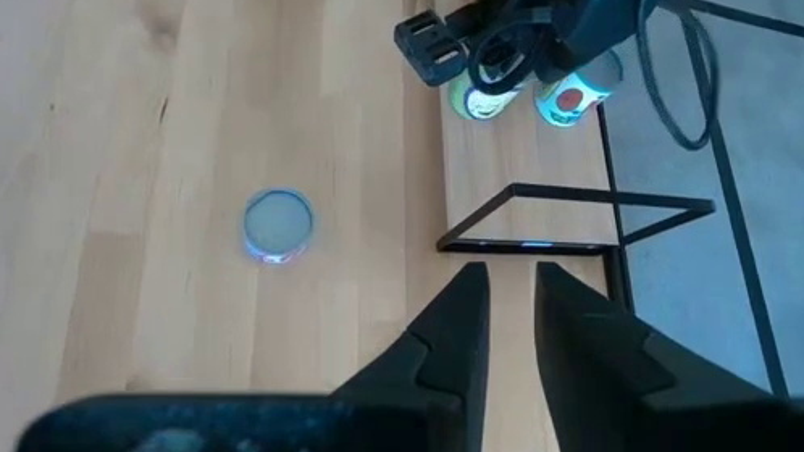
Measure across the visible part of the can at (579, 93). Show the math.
Real size ≈ 9.6 cm
Edges: (541, 113), (622, 72)
Size in pixels = √((622 − 541)² + (113 − 72)²) = 91 px
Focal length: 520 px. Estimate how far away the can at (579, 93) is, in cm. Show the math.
Depth = focal length × real size / size in pixels = 520 × 9.6 / 91 = 54.9 cm
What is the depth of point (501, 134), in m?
0.57
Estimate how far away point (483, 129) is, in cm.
56.8
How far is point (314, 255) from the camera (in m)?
0.51
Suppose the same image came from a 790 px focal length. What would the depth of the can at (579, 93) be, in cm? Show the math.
Depth = focal length × real size / size in pixels = 790 × 9.6 / 91 = 83.3 cm
